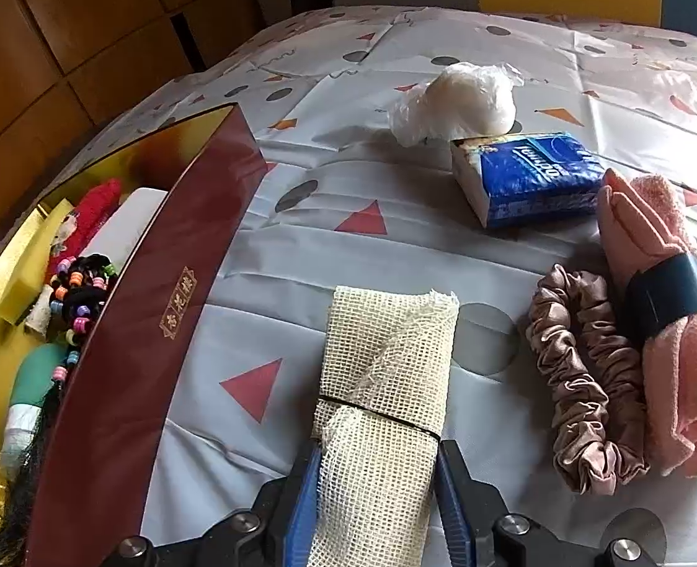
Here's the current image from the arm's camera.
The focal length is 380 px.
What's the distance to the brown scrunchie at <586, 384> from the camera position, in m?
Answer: Roughly 0.104 metres.
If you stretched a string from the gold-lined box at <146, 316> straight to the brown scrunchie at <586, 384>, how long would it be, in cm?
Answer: Roughly 16.5 centimetres.
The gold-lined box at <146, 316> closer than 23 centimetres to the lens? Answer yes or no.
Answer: Yes.
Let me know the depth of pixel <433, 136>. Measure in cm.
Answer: Roughly 20.9 centimetres.
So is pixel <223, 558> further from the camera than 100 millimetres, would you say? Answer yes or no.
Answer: No.
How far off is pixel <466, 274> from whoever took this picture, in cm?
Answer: Roughly 16.0 centimetres.
